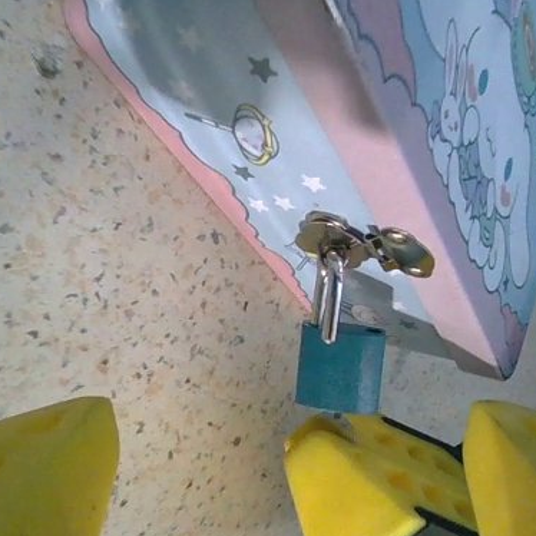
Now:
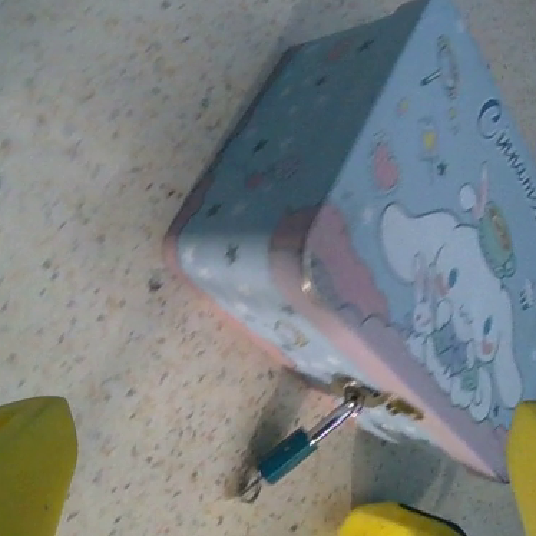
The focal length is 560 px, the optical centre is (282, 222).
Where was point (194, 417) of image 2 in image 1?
[105, 280]
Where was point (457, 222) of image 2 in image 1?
[494, 6]
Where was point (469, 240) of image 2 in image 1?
[502, 39]
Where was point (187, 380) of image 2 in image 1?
[95, 225]
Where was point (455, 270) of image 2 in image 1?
[486, 72]
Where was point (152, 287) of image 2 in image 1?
[44, 71]
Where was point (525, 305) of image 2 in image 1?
out of view
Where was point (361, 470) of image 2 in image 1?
hidden
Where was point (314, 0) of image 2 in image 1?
out of view
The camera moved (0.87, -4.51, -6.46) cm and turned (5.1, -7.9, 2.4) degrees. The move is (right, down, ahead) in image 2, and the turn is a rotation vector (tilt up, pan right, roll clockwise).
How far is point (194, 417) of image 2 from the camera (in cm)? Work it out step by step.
Same point in image 1: (105, 280)
Lens distortion: small
Corrected for the turn = (105, 280) rotated by (-5.1, 7.9, -2.4) degrees = (189, 334)
Disparity in y = 334 - 417 = -83 px
Pixels from centre = 334 - 222 = 112 px
Depth = (focal length * move down - pixels from centre * move ahead) / disparity = (560 * (-4.51) - 112 * (-6.46)) / (-83) = (-2525.6 - (-723.52)) / (-83) = -1802.08 / (-83) = 21.7 cm
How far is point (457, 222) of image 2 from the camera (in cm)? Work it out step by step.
Same point in image 1: (494, 6)
Lens distortion: small
Corrected for the turn = (494, 6) rotated by (-5.1, 7.9, -2.4) degrees = (570, 40)
Disparity in y = 40 - 222 = -182 px
Pixels from centre = 40 - 222 = -182 px
Depth = (focal length * move down - pixels from centre * move ahead) / disparity = (560 * (-4.51) - (-182) * (-6.46)) / (-182) = (-2525.6 - 1175.72) / (-182) = -3701.32 / (-182) = 20.3 cm
